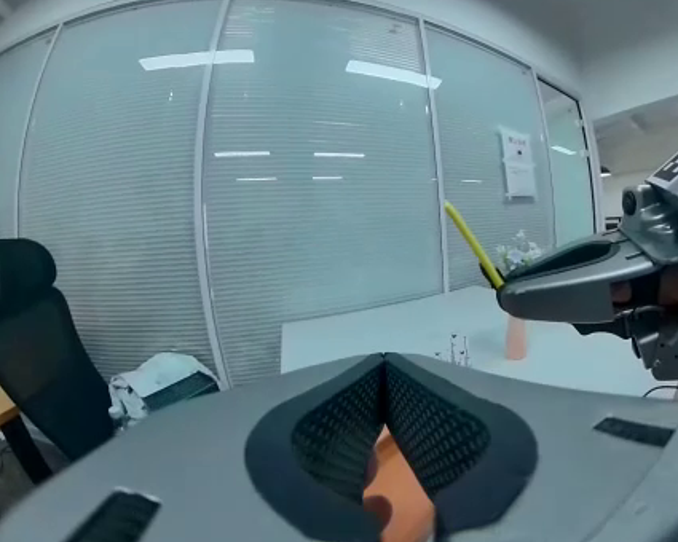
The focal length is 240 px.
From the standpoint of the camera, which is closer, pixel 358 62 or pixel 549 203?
pixel 358 62

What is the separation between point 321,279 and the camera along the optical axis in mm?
1064

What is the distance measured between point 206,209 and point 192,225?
0.284ft

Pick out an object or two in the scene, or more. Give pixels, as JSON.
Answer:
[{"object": "orange box", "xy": [394, 499]}]

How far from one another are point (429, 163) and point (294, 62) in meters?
0.843

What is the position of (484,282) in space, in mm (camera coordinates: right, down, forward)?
(840, 94, 1256)

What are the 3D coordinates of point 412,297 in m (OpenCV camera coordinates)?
(0.360, 0.138, 1.170)

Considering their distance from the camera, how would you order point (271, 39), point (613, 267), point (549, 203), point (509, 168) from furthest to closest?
point (549, 203) > point (509, 168) > point (271, 39) > point (613, 267)

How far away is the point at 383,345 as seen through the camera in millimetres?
745

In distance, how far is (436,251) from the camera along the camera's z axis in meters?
1.161

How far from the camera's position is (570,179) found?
1.419m

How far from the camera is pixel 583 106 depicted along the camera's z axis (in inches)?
53.94

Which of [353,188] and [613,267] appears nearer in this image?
[613,267]

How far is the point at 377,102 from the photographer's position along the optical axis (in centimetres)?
99.4

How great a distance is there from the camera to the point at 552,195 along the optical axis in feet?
4.369

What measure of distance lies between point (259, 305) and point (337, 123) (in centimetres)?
87.0

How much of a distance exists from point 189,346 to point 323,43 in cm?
153.5

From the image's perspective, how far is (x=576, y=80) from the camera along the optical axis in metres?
1.320
